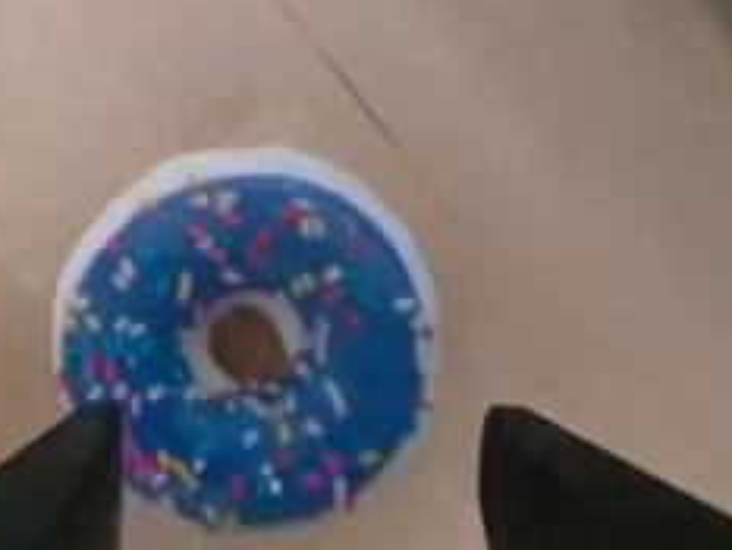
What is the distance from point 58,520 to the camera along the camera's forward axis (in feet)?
0.259

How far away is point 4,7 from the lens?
0.137 meters

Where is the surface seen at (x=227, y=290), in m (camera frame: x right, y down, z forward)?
(-0.018, 0.002, 0.127)

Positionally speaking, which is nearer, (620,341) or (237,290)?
(237,290)

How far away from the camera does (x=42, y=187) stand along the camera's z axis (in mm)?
139

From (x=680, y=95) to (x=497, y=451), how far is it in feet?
0.208

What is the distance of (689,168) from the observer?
146 millimetres

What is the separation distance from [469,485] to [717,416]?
0.116ft

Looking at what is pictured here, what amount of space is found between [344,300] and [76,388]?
0.116 feet

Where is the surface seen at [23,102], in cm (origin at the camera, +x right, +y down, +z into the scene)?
(-4.8, -2.4, 13.8)

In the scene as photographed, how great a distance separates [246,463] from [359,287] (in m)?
0.026

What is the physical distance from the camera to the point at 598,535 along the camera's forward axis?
0.085 meters

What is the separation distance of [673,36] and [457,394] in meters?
0.056

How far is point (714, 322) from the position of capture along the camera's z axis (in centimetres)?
14.8

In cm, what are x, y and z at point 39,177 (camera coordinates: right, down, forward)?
(-4.6, -1.4, 13.9)

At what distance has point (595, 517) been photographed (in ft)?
0.281

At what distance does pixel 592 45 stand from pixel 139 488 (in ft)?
0.276

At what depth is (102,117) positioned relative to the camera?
0.139 meters

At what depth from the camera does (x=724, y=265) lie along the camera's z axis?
5.82 inches
